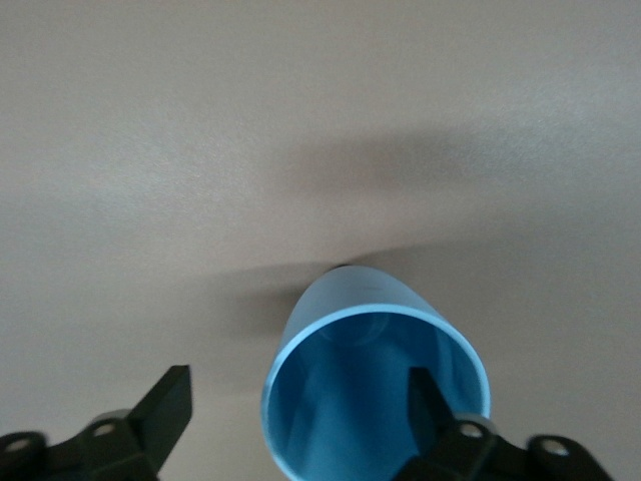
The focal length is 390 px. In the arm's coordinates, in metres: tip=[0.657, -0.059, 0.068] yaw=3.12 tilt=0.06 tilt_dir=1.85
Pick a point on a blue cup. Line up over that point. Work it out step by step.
Blue cup: pixel (359, 328)
Where the gripper would land: (301, 370)
Gap right in the image ≈ 0.033 m
Gap up in the image ≈ 0.005 m
Image right, in the arm's axes = (cos(yaw), sin(yaw)) = (cos(3.12), sin(3.12)) = (-1.000, 0.022)
Image up, in the arm's axes = (-sin(yaw), cos(yaw)) = (-0.022, -1.000)
Move = gap right × image right + gap up × image up = 0.033 × (-1.000, 0.022) + 0.005 × (-0.022, -1.000) = (-0.033, -0.004) m
New position = tip + move = (0.657, -0.059) + (-0.033, -0.004) = (0.624, -0.063) m
Length of the move = √((-0.033)² + (-0.004)²) = 0.033 m
Already lined up (within 0.02 m)? 0.033 ≥ 0.02, so no
